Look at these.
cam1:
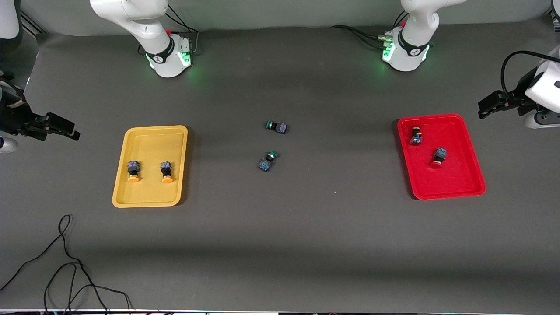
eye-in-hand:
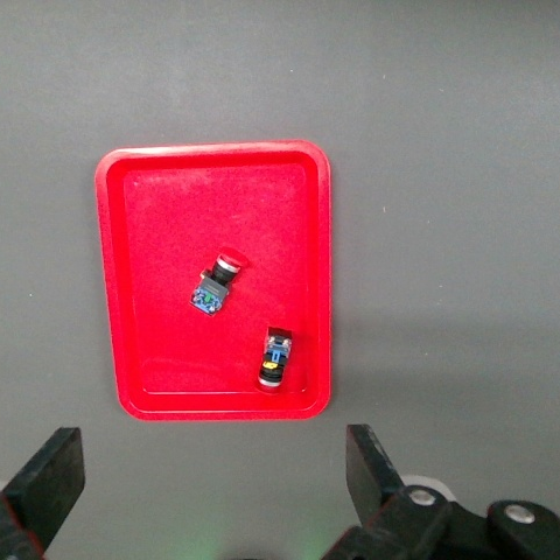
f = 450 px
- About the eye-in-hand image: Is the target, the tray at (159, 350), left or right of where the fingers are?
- left
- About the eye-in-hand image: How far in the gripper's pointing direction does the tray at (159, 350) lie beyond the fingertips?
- Close to 16.4 inches.
